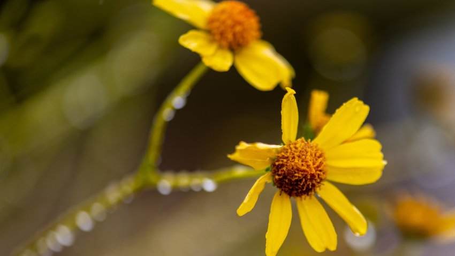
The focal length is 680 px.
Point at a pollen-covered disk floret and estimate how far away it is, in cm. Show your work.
Pixel: (299, 168)
Endpoints: (288, 195), (310, 141)
Size in pixels = √((310 - 288)² + (195 - 141)²) = 58 px
True size ≈ 1.1 cm
Depth = focal length · true size / size in pixels = 680 · 1.1 / 58 = 12.9 cm
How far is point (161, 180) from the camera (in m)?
0.132
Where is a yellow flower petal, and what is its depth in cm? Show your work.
Pixel: (356, 155)
Endpoints: (325, 157), (381, 152)
Size in pixels = √((381 - 325)² + (157 - 152)²) = 56 px
True size ≈ 1.0 cm
Depth = focal length · true size / size in pixels = 680 · 1.0 / 56 = 12.1 cm
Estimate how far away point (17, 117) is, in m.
0.173
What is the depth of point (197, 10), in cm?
14.3
